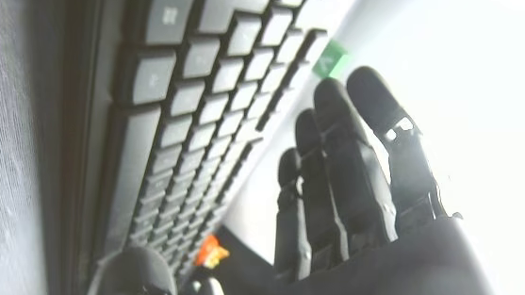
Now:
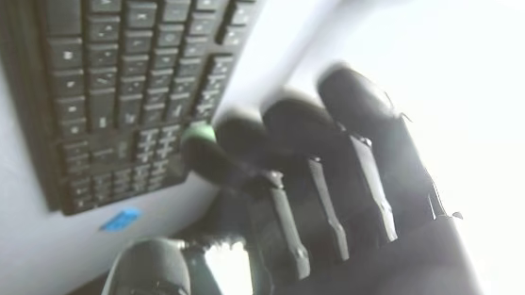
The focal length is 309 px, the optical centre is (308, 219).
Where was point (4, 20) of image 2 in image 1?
[61, 249]
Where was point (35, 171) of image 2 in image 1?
out of view
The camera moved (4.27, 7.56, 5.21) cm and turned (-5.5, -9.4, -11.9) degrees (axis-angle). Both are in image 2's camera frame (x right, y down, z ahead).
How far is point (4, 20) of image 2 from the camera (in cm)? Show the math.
Same point in image 1: (61, 249)
Lens distortion: too large to triangulate
Estimated depth ≈ 15.4 cm
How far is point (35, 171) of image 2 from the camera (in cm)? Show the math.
Same point in image 1: out of view, so can't triangulate
Estimated depth ≈ 27.0 cm
